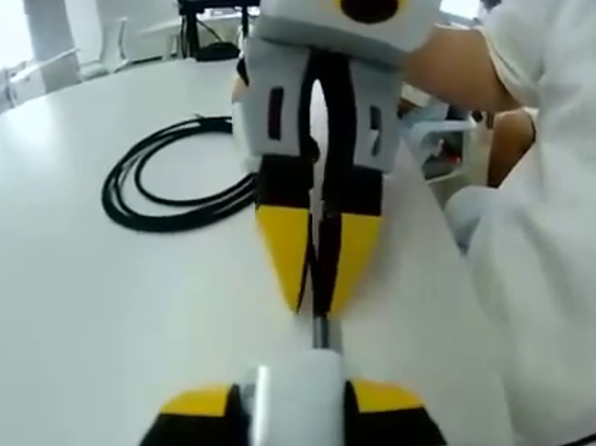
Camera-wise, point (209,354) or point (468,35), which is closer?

point (209,354)

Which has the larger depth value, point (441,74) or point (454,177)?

point (454,177)

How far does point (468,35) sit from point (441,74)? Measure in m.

0.066

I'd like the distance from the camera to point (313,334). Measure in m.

0.142

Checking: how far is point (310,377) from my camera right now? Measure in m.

0.096

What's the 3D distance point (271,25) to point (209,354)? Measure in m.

0.154

